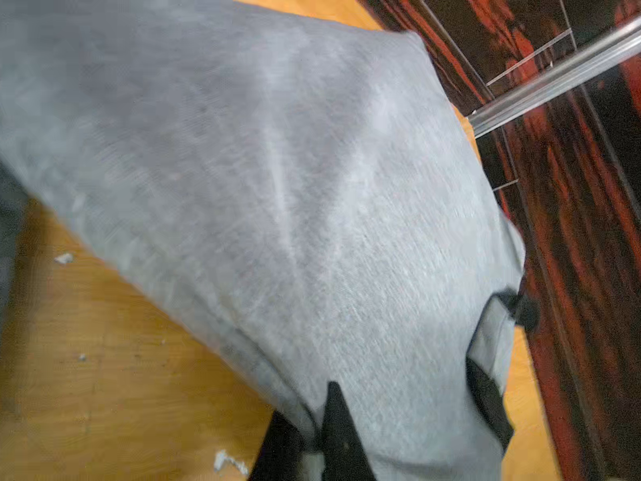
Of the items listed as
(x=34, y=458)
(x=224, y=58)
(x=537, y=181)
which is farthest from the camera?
(x=537, y=181)

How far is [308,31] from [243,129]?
83mm

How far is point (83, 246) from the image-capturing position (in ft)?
0.292

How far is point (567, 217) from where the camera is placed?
0.436 meters

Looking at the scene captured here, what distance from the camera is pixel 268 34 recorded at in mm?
130

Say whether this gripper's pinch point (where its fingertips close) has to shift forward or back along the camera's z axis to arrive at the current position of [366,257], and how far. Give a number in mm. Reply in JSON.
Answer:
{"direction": "forward", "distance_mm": 45}

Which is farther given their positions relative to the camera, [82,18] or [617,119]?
[617,119]

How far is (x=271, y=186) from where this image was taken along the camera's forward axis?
0.109m

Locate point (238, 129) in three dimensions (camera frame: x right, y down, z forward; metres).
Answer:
(-0.033, -0.041, 0.104)

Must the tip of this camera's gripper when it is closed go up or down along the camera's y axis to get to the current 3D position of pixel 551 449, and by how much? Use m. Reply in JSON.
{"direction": "down", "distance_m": 0.211}

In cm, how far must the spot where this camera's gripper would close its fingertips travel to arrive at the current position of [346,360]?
3.5

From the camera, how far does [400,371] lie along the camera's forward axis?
145 mm

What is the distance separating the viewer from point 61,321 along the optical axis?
0.081 meters

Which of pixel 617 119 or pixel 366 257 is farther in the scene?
pixel 617 119

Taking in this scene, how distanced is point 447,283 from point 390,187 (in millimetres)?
77

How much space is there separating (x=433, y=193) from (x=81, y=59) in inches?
7.79

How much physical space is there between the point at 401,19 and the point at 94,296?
1.483 ft

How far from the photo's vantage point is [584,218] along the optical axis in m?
0.422

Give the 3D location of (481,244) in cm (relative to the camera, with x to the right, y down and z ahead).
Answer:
(13.8, 0.3, 24.4)

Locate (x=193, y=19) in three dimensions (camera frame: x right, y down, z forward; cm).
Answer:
(-5.3, -8.6, 10.8)

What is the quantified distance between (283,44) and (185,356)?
14.4 cm

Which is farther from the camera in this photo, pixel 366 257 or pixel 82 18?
pixel 366 257

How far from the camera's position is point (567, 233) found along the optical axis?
0.433 meters

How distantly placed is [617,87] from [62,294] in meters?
0.647

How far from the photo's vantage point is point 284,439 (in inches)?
2.64

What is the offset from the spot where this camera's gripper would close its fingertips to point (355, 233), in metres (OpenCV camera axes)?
(0.025, -0.053, 0.043)

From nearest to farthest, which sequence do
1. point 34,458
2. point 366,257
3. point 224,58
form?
point 34,458 < point 224,58 < point 366,257
